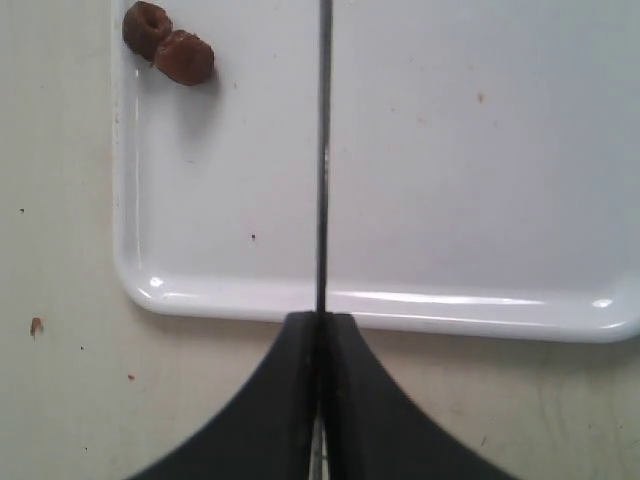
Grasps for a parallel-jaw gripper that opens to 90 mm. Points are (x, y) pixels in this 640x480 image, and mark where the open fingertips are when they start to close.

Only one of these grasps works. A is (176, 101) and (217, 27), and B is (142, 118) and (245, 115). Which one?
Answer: A

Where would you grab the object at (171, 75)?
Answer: [[145, 63], [249, 64]]

